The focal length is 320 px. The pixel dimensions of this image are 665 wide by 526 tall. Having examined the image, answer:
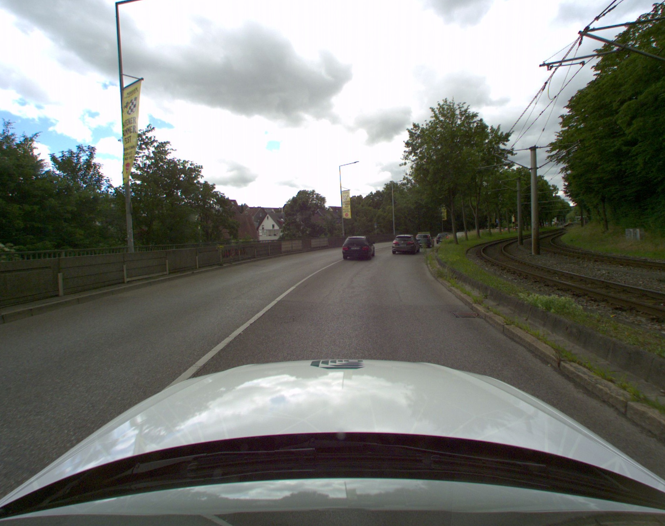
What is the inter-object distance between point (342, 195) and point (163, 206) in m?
24.4

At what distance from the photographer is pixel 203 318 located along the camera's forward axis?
6.31 meters

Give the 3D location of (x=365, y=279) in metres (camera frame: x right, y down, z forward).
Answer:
(1.23, 0.56, 11.85)

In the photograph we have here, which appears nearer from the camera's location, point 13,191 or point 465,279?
point 465,279

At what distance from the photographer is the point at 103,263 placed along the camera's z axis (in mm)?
8887

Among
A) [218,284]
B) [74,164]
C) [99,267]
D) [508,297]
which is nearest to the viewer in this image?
[508,297]

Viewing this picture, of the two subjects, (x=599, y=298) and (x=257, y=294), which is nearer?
(x=599, y=298)

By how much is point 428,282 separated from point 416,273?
245 cm

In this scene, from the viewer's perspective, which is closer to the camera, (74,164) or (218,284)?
(218,284)

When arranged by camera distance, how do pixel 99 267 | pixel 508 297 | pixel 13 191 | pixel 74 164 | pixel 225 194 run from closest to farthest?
pixel 508 297, pixel 99 267, pixel 13 191, pixel 74 164, pixel 225 194

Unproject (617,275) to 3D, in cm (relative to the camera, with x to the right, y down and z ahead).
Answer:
(871, 35, 982)

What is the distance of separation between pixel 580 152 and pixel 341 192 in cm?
2497

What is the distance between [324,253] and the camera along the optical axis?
25.8 meters

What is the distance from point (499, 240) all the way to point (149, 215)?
41006 millimetres

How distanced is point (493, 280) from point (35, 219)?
654 inches

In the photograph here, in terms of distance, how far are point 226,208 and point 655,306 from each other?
91.9 feet

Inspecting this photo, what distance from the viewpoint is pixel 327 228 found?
45.5 m

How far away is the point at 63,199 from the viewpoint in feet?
45.6

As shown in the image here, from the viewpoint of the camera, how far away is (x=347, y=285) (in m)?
10.6

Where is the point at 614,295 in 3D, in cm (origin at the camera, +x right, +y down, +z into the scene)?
(652, 71, 747)

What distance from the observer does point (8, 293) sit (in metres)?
6.39

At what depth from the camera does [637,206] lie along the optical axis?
26128mm

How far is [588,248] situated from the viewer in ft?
76.1
